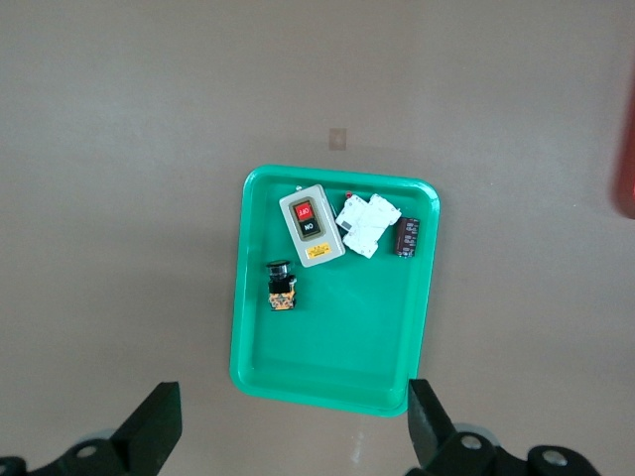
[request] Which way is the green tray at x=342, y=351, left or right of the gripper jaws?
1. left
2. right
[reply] 2
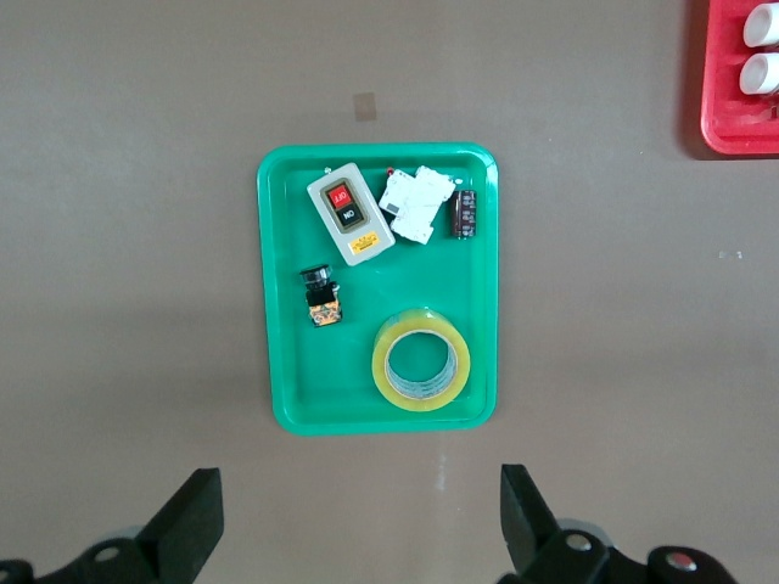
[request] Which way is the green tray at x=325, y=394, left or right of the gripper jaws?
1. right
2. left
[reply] 2
